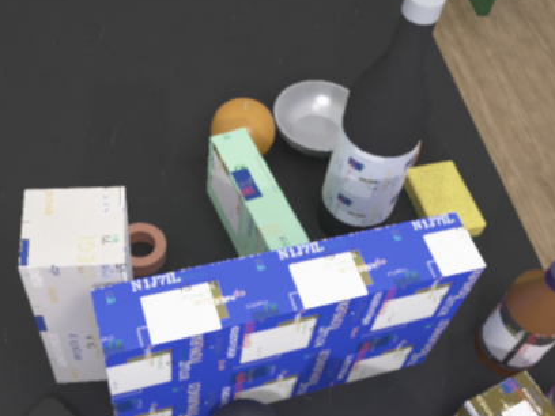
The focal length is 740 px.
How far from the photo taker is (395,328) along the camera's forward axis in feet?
2.067

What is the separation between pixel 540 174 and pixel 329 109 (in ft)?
4.200

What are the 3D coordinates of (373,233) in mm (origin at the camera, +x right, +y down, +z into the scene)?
(75, 20, 587)

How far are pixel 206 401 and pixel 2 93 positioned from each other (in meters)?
0.467

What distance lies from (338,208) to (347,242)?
183 millimetres

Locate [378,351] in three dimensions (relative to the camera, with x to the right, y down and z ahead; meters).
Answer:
(0.091, 0.128, 0.664)

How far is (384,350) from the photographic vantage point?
666 mm

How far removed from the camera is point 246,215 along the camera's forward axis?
71.1 centimetres

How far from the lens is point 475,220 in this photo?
31.72 inches

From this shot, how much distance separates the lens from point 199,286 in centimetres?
54.2

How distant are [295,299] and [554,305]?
0.241 metres

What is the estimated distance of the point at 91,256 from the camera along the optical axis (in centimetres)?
52.0

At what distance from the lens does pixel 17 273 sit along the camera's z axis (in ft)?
2.412

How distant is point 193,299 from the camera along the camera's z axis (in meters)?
0.535

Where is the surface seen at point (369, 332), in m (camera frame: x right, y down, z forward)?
(0.077, 0.104, 0.619)

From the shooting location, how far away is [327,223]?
791mm
